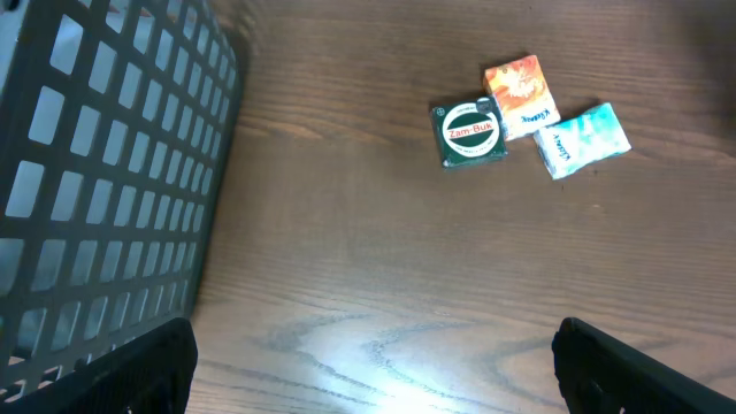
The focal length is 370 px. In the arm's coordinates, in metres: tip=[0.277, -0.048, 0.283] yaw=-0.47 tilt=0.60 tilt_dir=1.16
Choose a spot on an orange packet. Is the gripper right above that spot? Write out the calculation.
Orange packet: at (514, 82)
Spot straight below the gripper: (382, 282)
Offset right in the image ≈ 0.132 m
Offset up in the image ≈ 0.199 m
Image right, in the arm's axes = (cos(yaw), sin(yaw)) = (cos(-0.47), sin(-0.47)) = (0.892, -0.453)
Image up, in the arm's axes = (-sin(yaw), cos(yaw)) = (0.453, 0.892)
Move = offset right × image right + offset up × image up = 0.132 × (0.892, -0.453) + 0.199 × (0.453, 0.892) = (0.208, 0.118) m
Goal = tip + move = (0.277, -0.048) + (0.208, 0.118) = (0.485, 0.070) m
Distance to move = √(0.208² + 0.118²) = 0.239 m
Lined up (within 0.02 m)? 0.239 ≥ 0.02, so no
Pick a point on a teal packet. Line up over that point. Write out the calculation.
Teal packet: at (587, 138)
Spot straight below the gripper: (382, 282)
Offset right in the image ≈ 0.195 m
Offset up in the image ≈ 0.139 m
Image right, in the arm's axes = (cos(yaw), sin(yaw)) = (cos(-0.47), sin(-0.47)) = (0.892, -0.453)
Image up, in the arm's axes = (-sin(yaw), cos(yaw)) = (0.453, 0.892)
Move = offset right × image right + offset up × image up = 0.195 × (0.892, -0.453) + 0.139 × (0.453, 0.892) = (0.237, 0.036) m
Goal = tip + move = (0.277, -0.048) + (0.237, 0.036) = (0.514, -0.012) m
Distance to move = √(0.237² + 0.036²) = 0.240 m
Already lined up (within 0.02 m)? 0.240 ≥ 0.02, so no
